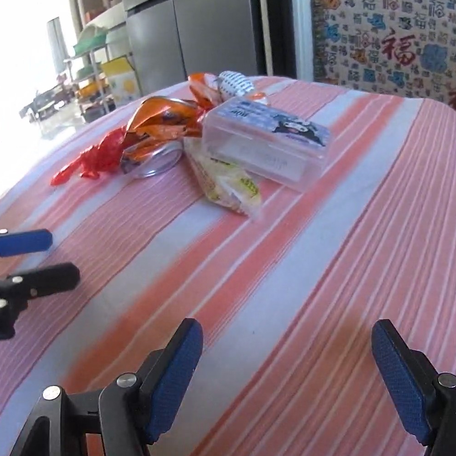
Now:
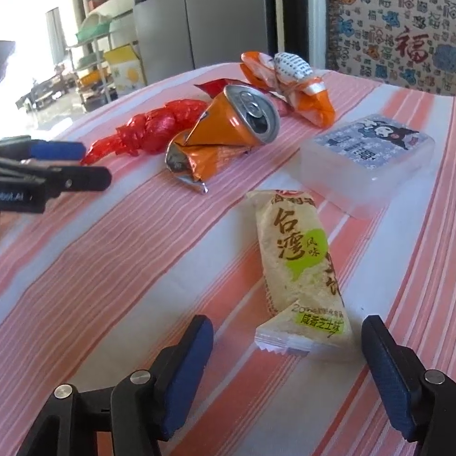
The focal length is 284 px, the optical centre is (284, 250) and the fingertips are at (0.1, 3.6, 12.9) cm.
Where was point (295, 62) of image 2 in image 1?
[235, 81]
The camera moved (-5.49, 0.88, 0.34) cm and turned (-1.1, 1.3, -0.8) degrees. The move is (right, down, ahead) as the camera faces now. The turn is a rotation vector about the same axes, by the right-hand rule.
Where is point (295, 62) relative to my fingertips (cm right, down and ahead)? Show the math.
Match in image 1: (235, 81)
Lens distortion: too large to triangulate
Depth by eye ≈ 21.2 cm
Right of the camera ≈ 0.9 cm
Down from the camera ≈ -16.6 cm
Offset = (right, down, depth) − fingertips = (0.9, -16.6, 21.2) − (0.1, 3.6, 12.9) = (0.8, -20.2, 8.3) cm
Between the fingers? no
